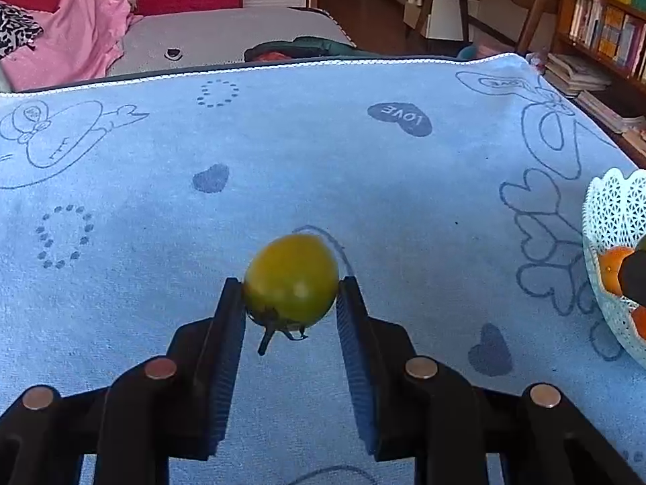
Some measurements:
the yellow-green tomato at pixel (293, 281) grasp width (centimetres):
2.7
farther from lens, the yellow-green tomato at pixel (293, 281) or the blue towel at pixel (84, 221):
blue towel
